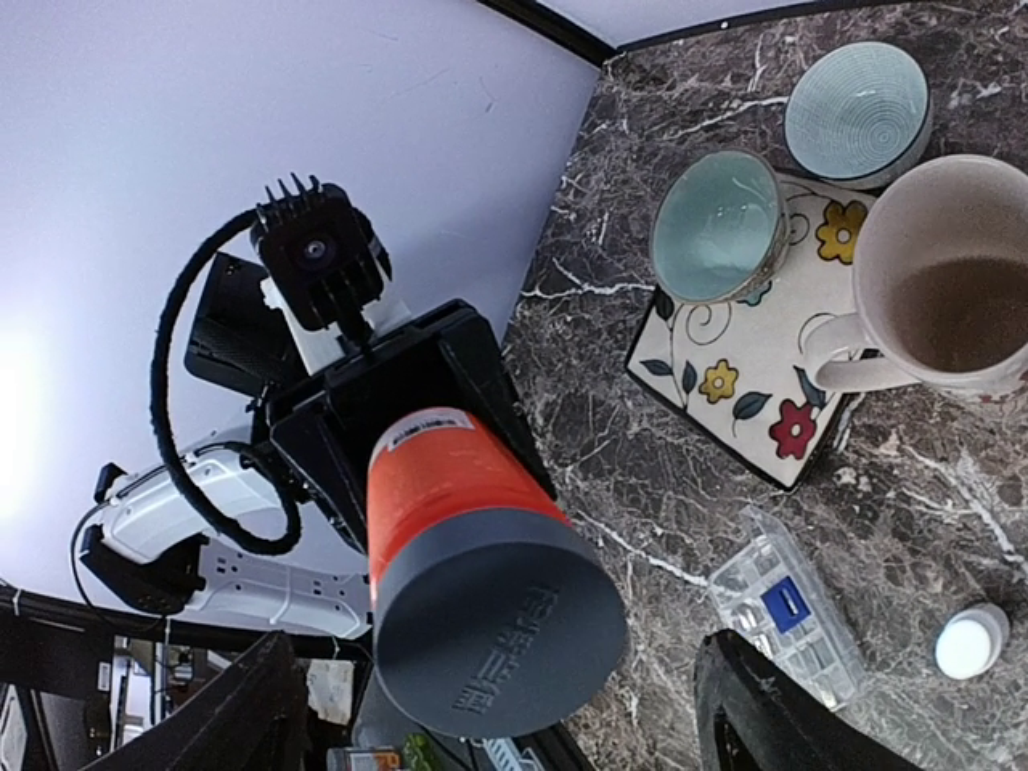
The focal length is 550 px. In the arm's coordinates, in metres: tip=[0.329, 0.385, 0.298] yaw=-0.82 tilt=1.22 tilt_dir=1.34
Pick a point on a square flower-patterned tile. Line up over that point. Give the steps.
Square flower-patterned tile: pixel (723, 362)
Where the gripper would land: (543, 663)
Gap right in the image ~ -0.112 m (measured parallel to the ground, though from here the point appears right of the landing spot)
Gap up in the image ~ 0.195 m
Image right, in the arm's axes = (cos(yaw), sin(yaw)) = (cos(-0.82), sin(-0.82)) = (0.682, -0.731)
Image up, in the arm's axes = (-sin(yaw), cos(yaw)) = (0.731, 0.682)
Move = gap right * image right + gap up * image up = -0.112 * (0.682, -0.731) + 0.195 * (0.731, 0.682) = (0.066, 0.215) m
Goal = tip + move = (0.329, 0.385) + (0.066, 0.215) = (0.395, 0.600) m
Distance to move = sqrt(0.066**2 + 0.215**2) = 0.225 m
Lined up already (within 0.02 m)? 0.225 >= 0.02, so no
